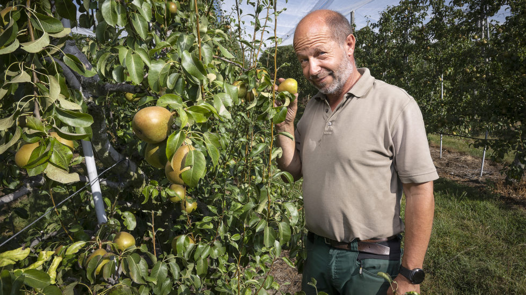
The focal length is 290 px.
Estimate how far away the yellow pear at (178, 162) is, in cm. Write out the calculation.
Opposite edges: (184, 144), (172, 183)
Physical span ~ 12.7 cm
Apparent span = sqrt((184 - 172)**2 + (183 - 144)**2) = 41 px
Distance from the camera = focal length * physical span / apparent span = 290 * 12.7 / 41 = 89.8 cm
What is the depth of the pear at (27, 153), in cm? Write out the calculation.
Opposite edges: (37, 142), (20, 167)
Physical span ~ 9.0 cm
Apparent span = sqrt((37 - 20)**2 + (167 - 142)**2) = 30 px
Distance from the camera = focal length * physical span / apparent span = 290 * 9.0 / 30 = 87.0 cm
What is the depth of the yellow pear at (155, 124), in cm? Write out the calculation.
Opposite edges: (132, 124), (171, 124)
Physical span ~ 12.4 cm
Apparent span = 171 - 132 = 39 px
Distance from the camera = focal length * physical span / apparent span = 290 * 12.4 / 39 = 92.2 cm
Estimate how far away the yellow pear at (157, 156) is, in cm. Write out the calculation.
Opposite edges: (160, 142), (160, 168)
Physical span ~ 9.3 cm
Apparent span = 168 - 142 = 26 px
Distance from the camera = focal length * physical span / apparent span = 290 * 9.3 / 26 = 103.7 cm
